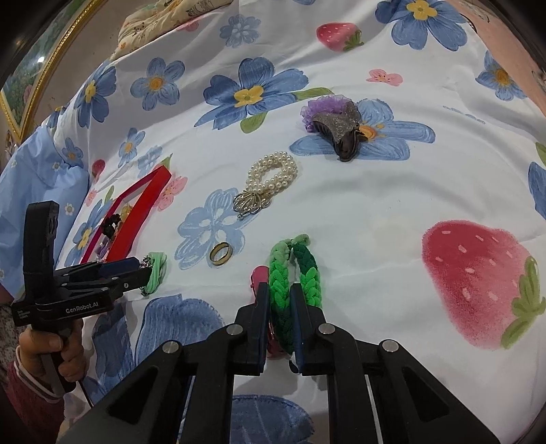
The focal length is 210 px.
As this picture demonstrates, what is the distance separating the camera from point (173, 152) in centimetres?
40.7

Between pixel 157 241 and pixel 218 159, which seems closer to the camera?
pixel 157 241

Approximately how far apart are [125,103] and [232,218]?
0.61 metres

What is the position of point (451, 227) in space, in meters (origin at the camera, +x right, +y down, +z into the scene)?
(0.131, -0.005, 0.117)

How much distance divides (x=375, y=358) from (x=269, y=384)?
0.221 feet

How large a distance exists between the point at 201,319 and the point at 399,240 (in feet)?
0.50

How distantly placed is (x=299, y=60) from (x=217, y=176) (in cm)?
38.5

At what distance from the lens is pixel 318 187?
0.19 metres

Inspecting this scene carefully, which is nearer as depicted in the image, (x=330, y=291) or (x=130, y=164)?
(x=330, y=291)

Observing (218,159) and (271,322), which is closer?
(271,322)

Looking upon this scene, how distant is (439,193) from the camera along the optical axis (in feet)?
0.45

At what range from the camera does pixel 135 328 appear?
0.470 ft

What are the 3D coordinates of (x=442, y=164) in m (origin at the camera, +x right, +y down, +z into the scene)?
(0.163, -0.069, 0.152)

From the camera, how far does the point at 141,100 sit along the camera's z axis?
16.91 inches

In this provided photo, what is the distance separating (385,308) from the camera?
0.11 m

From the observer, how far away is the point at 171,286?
0.18 metres

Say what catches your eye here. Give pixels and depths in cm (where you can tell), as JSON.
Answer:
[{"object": "light blue pillow", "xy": [38, 171]}, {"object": "pink clip", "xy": [258, 275], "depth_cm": 13.7}, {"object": "green braided band", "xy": [295, 270]}]

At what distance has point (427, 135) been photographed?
0.594ft
